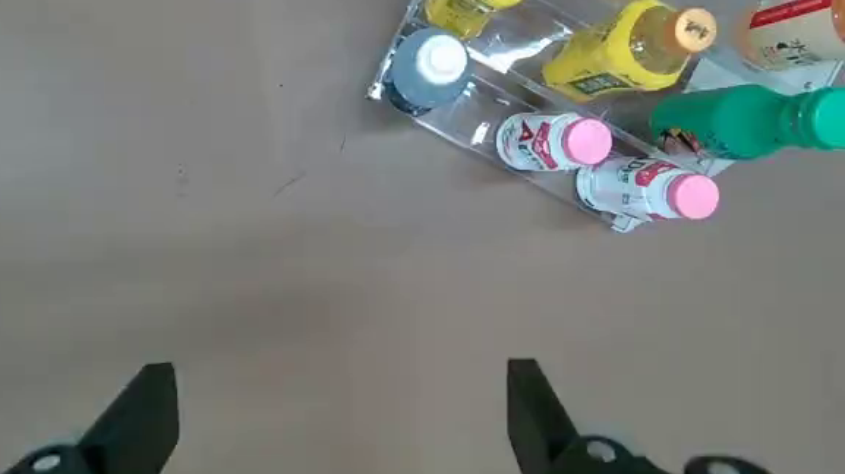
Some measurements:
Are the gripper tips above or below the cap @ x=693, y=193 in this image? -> below
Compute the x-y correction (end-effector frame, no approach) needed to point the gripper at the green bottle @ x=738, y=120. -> right 304 millimetres, up 56 millimetres
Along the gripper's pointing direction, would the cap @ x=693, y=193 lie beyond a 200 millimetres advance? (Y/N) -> Y
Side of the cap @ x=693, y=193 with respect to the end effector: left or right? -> right
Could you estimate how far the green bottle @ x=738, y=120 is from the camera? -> 464 millimetres
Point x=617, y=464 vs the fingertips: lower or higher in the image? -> lower
